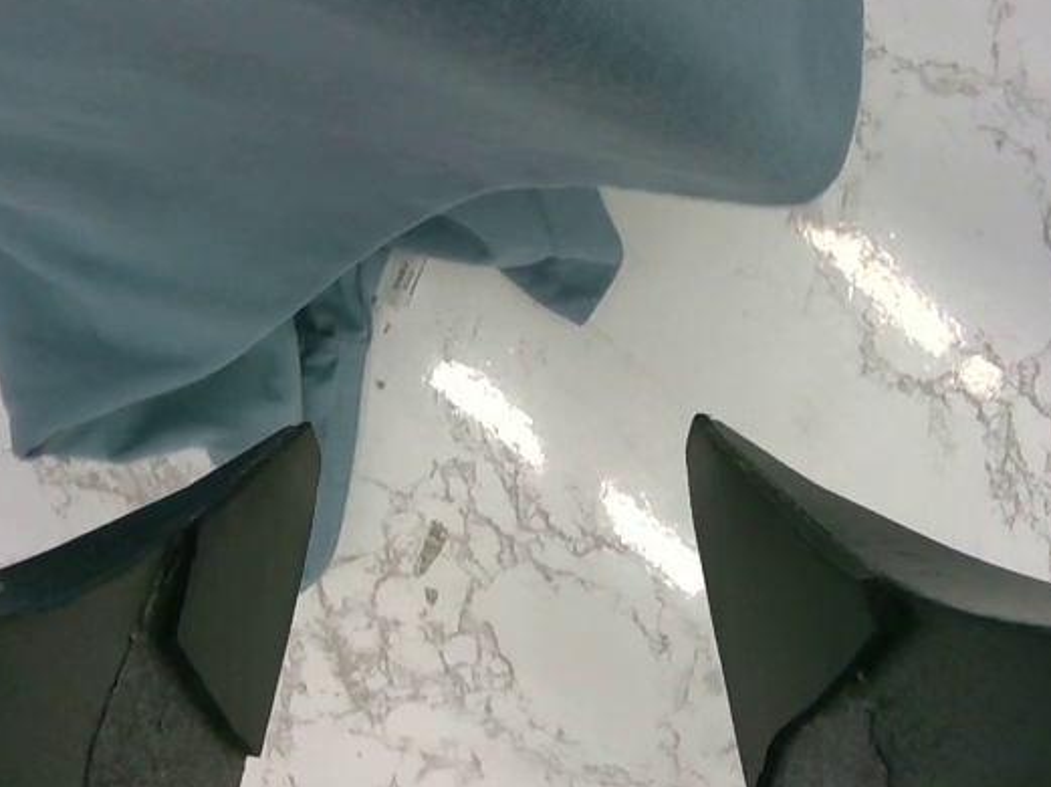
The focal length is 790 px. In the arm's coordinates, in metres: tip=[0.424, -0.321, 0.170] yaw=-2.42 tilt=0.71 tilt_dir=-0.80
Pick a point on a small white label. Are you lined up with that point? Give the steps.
Small white label: pixel (402, 277)
Where the gripper would land if it went straight down: (527, 324)
Error right in the image ≈ -0.047 m
Error up in the image ≈ 0.018 m
Image right, in the arm's axes = (cos(yaw), sin(yaw)) = (cos(-2.42), sin(-2.42)) = (-0.751, -0.661)
Image up, in the arm's axes = (-sin(yaw), cos(yaw)) = (0.661, -0.751)
Move = error right * image right + error up * image up = -0.047 * (-0.751, -0.661) + 0.018 * (0.661, -0.751) = (0.047, 0.018) m
New position = tip + move = (0.424, -0.321) + (0.047, 0.018) = (0.471, -0.303) m
Distance to move = sqrt(0.047^2 + 0.018^2) = 0.050 m
Lined up (within 0.02 m)? 0.050 >= 0.02, so no
